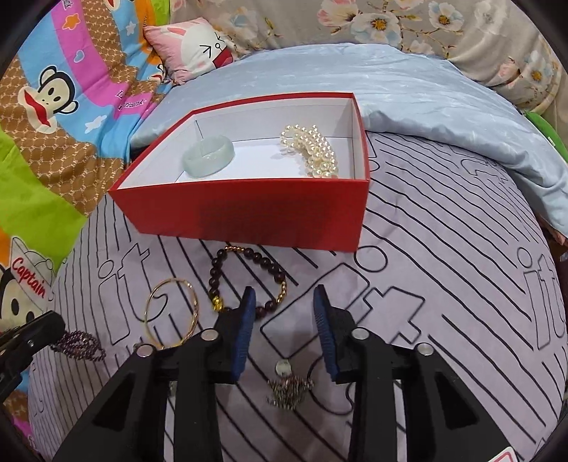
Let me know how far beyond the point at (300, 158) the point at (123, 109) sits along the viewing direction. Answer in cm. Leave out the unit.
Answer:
14.8
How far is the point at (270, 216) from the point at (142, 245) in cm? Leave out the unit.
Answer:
15.4
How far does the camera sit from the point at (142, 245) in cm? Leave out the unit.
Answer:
19.9
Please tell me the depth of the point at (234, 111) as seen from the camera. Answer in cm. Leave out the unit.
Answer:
25.9
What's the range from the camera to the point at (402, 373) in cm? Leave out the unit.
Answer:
6.2
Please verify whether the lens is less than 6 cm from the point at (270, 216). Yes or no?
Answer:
No
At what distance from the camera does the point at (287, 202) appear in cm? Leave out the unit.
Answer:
13.0
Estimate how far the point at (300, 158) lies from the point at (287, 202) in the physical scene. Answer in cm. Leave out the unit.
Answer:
13.3
